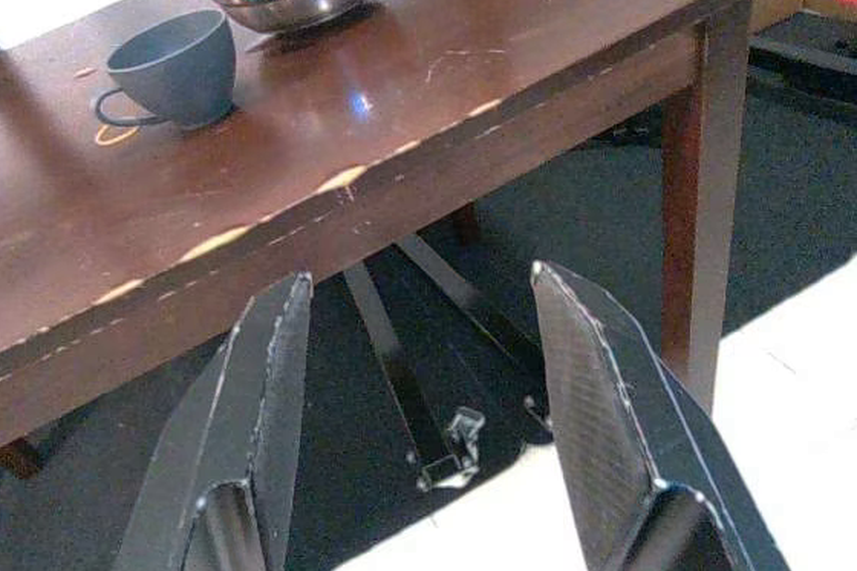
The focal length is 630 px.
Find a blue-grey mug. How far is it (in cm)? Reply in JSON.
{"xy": [175, 68], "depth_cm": 41.3}
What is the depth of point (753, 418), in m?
0.802
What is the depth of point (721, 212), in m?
0.511
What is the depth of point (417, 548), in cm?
80.3
